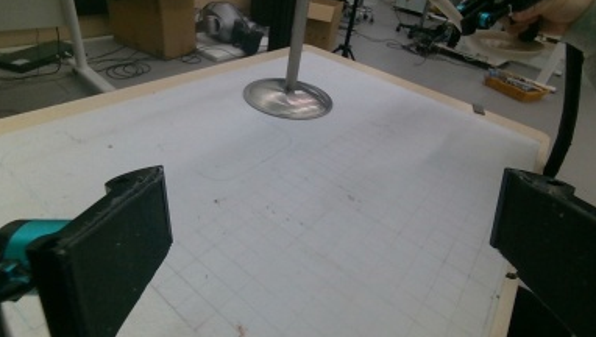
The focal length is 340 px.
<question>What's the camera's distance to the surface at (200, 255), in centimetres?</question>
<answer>Roughly 28.9cm.</answer>
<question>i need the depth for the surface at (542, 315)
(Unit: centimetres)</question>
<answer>Roughly 28.9cm.</answer>
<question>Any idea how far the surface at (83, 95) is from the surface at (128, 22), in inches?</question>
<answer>Roughly 30.0in.</answer>
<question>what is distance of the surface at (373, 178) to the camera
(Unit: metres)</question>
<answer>Roughly 0.420m.</answer>
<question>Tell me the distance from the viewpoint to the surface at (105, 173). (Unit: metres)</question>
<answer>Roughly 0.351m.</answer>
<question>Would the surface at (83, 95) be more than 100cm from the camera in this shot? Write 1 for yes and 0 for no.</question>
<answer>1</answer>
